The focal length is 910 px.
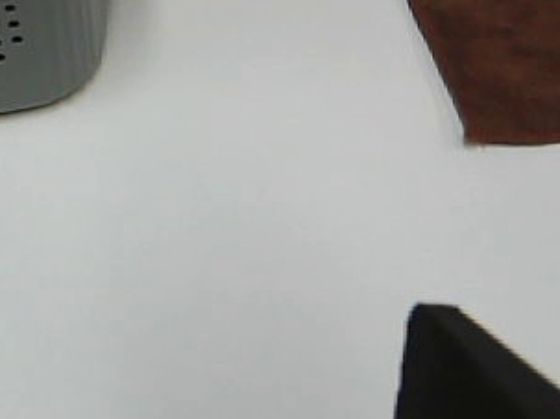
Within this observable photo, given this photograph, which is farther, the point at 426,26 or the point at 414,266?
the point at 426,26

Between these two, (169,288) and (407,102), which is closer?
(169,288)

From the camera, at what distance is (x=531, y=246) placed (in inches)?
17.40

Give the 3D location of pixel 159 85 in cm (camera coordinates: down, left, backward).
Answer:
(-6.7, 6.5, -49.1)

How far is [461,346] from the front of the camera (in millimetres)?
109

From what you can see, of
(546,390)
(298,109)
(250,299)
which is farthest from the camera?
(298,109)

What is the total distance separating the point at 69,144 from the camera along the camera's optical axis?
0.46m

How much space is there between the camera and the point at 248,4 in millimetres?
533

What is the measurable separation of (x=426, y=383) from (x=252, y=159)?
1.160ft

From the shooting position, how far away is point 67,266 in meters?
0.42

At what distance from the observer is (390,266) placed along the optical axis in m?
0.43

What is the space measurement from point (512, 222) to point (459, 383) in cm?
35.7

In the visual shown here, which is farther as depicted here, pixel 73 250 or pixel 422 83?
pixel 422 83

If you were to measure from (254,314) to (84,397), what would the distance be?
8.2cm

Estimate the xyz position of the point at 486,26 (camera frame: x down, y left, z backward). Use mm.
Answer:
(-104, -116, -526)

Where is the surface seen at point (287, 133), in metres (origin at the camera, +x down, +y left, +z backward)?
(-0.039, -0.004, -0.475)

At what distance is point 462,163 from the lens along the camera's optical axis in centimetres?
46.9

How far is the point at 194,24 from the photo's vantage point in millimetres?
521

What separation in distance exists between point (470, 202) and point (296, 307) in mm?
104

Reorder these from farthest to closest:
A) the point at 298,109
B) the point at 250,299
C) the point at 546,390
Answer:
the point at 298,109 → the point at 250,299 → the point at 546,390

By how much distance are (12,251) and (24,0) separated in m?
0.12

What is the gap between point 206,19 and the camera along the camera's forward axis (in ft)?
1.72

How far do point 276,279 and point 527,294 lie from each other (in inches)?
4.36
